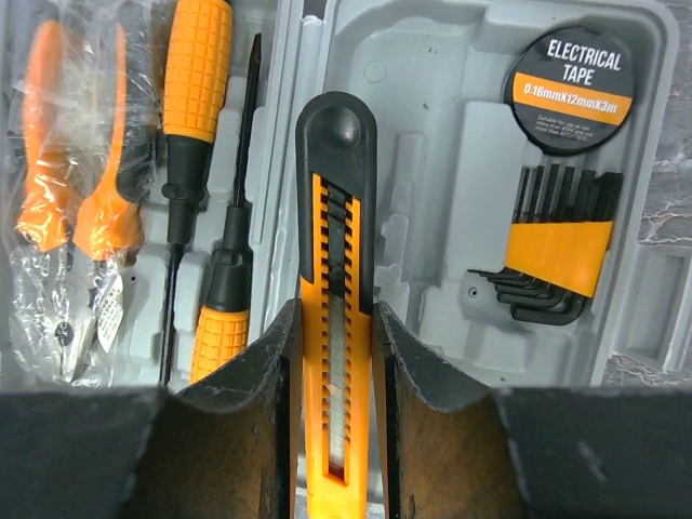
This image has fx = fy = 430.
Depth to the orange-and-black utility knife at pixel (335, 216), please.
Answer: around 5.2 inches
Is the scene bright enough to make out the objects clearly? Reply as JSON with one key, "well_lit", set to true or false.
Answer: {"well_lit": true}
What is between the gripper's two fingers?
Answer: An orange-and-black utility knife is between the fingers.
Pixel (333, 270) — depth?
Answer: around 5.4 inches
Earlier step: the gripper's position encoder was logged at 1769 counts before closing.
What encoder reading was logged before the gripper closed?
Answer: 1769 counts
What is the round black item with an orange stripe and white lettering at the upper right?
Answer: It is a roll of electrical tape.
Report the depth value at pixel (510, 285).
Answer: around 6.5 inches
